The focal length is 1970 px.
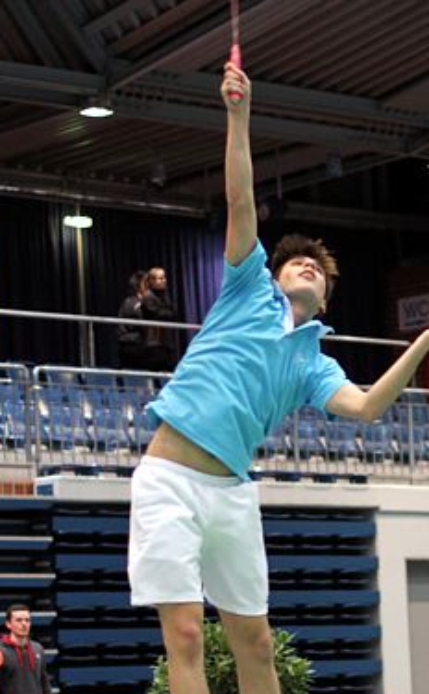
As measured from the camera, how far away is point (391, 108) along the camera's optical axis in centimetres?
2684

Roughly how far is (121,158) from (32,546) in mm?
10970

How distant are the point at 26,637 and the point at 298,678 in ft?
17.7

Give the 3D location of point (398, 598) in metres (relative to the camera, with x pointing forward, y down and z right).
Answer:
(21.56, 2.77, 2.03)

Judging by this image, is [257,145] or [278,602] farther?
[257,145]

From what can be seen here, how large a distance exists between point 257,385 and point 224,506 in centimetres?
44

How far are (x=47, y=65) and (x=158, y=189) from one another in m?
6.37

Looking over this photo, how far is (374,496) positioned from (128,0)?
6591mm

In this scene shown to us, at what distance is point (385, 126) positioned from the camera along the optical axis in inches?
1079

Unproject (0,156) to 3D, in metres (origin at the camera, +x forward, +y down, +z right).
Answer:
(27.94, -2.68, -3.00)

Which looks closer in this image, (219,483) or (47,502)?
(219,483)

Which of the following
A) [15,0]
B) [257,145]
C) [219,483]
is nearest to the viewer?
[219,483]

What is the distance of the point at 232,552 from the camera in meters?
6.92

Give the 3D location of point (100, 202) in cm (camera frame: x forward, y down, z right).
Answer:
(2985, -217, -171)

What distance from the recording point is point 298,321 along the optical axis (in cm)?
724

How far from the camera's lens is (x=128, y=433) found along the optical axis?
19.8m

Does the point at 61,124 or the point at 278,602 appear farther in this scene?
the point at 61,124

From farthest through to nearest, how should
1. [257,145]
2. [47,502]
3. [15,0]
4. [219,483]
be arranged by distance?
1. [257,145]
2. [15,0]
3. [47,502]
4. [219,483]

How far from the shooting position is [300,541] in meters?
21.0

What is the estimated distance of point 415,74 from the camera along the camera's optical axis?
26113 millimetres

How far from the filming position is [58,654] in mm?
18885

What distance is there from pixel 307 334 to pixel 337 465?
1429 cm

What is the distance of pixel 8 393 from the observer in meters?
18.8
